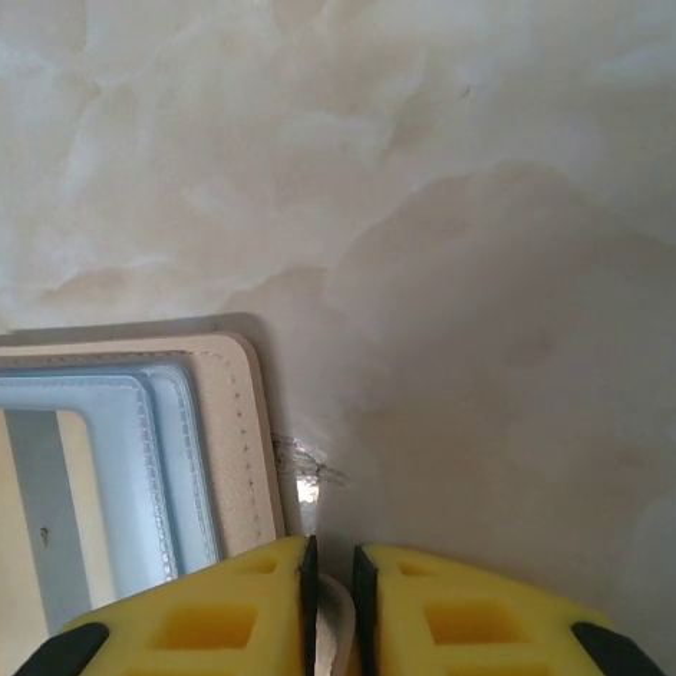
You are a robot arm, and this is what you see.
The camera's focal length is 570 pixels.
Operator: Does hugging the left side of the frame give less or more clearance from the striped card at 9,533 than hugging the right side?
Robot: Less
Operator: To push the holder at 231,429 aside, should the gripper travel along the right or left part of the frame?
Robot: Left
